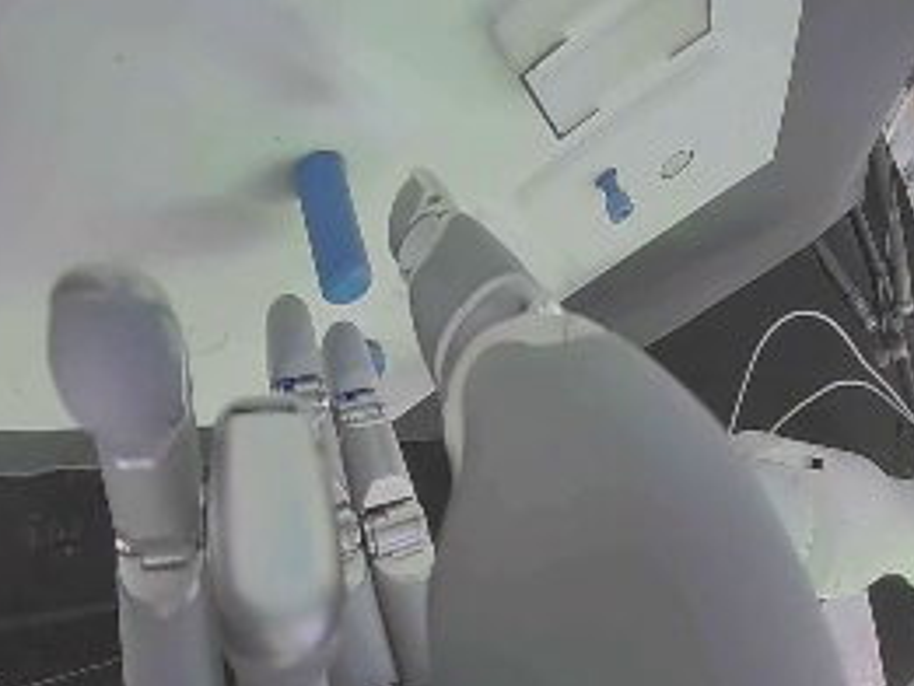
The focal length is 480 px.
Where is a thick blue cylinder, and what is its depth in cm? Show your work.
Position in the image: (330, 225)
Endpoints: (316, 151), (349, 298)
Span in the image = sqrt((349 - 316)^2 + (298 - 151)^2) = 151 px
Physical span: about 4.4 cm
Distance = focal length * physical span / span in the image = 480 * 4.4 / 151 = 14.0 cm
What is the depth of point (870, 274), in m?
0.64
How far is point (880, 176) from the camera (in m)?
0.54
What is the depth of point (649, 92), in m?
0.18
